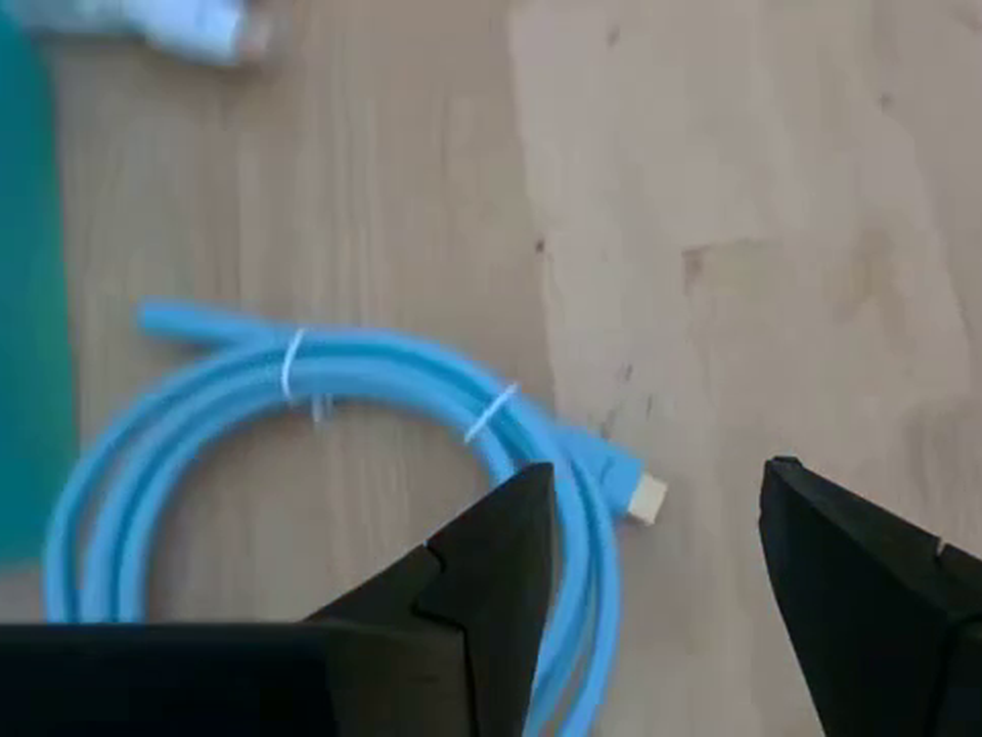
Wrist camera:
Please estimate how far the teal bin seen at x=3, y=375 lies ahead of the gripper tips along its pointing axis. 8.4 centimeters
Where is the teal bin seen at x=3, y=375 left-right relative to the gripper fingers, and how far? 18.5 centimeters left
